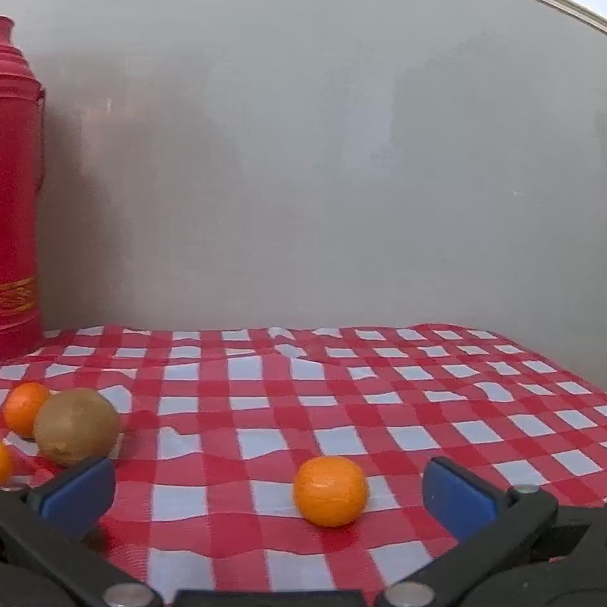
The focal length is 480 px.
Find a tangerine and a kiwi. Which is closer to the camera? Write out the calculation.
Tangerine: pixel (331, 486), depth ≈ 22.3 cm
Kiwi: pixel (78, 425), depth ≈ 25.5 cm
Comparison: 22.3 < 25.5
Closer to the camera: tangerine
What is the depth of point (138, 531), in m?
0.216
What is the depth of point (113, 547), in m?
0.203
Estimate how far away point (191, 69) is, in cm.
47.9
